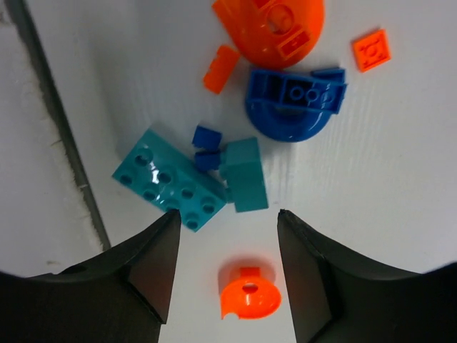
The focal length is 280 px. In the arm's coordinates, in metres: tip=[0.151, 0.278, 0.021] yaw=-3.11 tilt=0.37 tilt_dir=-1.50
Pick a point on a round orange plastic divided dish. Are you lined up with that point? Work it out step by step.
Round orange plastic divided dish: pixel (275, 32)
Spot straight below the gripper: (228, 203)
Offset right in the picture ≈ 0.023 m
Offset up in the picture ≈ 0.086 m
Picture right, in the arm's axes = (cos(yaw), sin(yaw)) = (cos(-3.11), sin(-3.11)) = (-1.000, -0.032)
Picture up, in the arm's axes = (-sin(yaw), cos(yaw)) = (0.032, -1.000)
Move = offset right × picture right + offset up × picture up = 0.023 × (-1.000, -0.032) + 0.086 × (0.032, -1.000) = (-0.020, -0.087) m
New position = tip + move = (0.151, 0.278) + (-0.020, -0.087) = (0.131, 0.191) m
Length of the move = √((-0.020)² + (-0.087)²) = 0.089 m
Lined up (within 0.02 m)? 0.089 ≥ 0.02, so no
